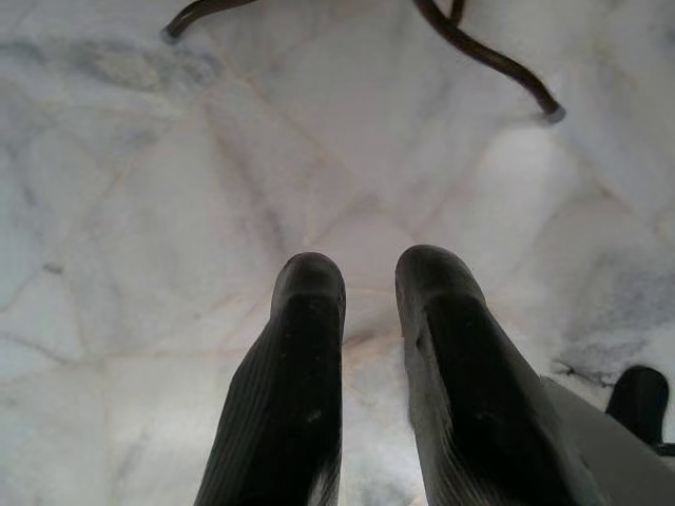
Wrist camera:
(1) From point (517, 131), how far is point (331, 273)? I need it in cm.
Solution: 69.0
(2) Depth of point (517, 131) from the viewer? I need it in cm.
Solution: 68.6
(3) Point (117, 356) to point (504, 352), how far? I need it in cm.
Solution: 73.8
